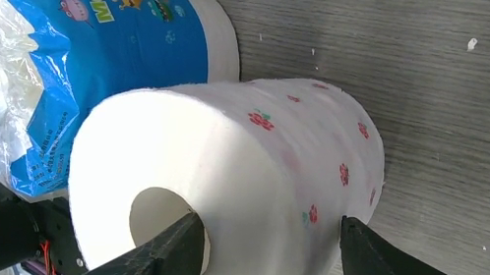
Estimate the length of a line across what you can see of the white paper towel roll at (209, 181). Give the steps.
Physical size ≈ 9.9 cm
Edge pixels: (103, 101), (327, 270)
Size in pixels = √((327 - 103)² + (270 - 101)²) = 281 px
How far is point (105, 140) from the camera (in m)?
0.140
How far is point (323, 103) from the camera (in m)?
0.177
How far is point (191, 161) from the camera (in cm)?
12.5
